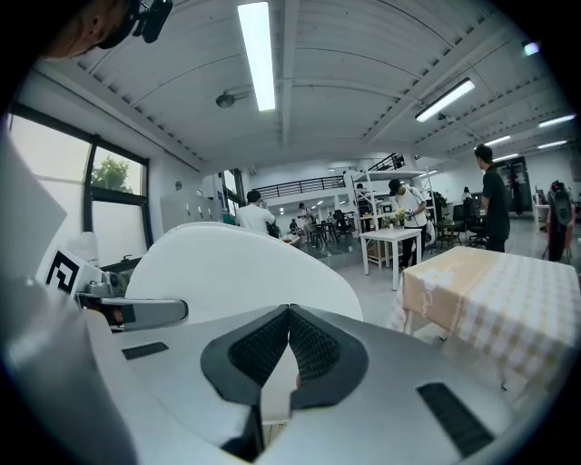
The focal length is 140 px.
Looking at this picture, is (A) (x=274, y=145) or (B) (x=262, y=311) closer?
(B) (x=262, y=311)

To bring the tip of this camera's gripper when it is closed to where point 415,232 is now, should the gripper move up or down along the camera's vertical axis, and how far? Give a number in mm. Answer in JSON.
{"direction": "up", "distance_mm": 105}

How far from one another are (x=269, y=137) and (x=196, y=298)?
2894 millimetres

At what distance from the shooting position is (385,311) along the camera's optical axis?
4.038 feet

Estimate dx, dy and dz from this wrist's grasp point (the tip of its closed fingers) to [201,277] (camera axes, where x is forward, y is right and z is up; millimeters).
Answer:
(48, -106, 1)

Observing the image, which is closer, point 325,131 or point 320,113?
point 320,113

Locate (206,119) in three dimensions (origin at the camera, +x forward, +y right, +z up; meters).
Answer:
(1.414, -1.177, 1.677)

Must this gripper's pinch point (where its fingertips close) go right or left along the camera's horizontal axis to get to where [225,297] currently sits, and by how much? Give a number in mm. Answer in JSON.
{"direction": "left", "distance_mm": 74}

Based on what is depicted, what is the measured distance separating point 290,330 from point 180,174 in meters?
2.776

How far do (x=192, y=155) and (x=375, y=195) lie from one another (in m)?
3.559

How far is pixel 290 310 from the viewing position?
0.330ft

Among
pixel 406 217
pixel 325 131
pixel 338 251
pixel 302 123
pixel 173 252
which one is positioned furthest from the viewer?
pixel 338 251

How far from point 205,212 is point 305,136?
2.388m

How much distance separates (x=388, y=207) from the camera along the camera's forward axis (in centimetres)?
236.3

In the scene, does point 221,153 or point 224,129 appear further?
point 221,153

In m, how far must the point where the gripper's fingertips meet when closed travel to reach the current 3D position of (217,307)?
0.104

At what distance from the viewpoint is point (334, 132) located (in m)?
2.338

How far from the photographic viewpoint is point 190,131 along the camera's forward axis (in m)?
1.500

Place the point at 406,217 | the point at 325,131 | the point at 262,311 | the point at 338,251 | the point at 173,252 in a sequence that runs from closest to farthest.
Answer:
the point at 262,311
the point at 173,252
the point at 406,217
the point at 325,131
the point at 338,251

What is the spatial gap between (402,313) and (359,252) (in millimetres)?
2543

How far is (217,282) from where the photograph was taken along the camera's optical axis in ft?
0.522

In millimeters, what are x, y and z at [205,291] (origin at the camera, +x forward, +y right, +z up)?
(153, -107, -71)

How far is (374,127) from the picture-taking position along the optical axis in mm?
2101

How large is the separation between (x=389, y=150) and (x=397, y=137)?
0.392 metres

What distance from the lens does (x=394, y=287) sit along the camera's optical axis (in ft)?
5.036

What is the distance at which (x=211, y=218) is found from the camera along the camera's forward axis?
2.062 metres

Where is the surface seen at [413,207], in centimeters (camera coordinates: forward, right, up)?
(157.1, 182.3, 42.9)
